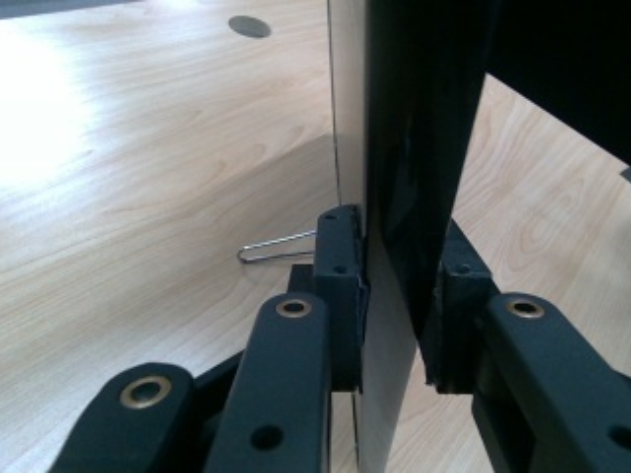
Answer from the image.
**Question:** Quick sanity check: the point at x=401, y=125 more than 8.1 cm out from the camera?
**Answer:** No

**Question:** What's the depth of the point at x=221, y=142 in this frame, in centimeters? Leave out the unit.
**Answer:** 36.2

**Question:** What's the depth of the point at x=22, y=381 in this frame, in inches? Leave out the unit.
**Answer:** 8.6

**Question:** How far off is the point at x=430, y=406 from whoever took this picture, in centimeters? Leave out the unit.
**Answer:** 25.8

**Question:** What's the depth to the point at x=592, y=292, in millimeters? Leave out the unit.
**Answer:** 354

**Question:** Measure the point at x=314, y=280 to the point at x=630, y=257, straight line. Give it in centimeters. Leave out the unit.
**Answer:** 43.9

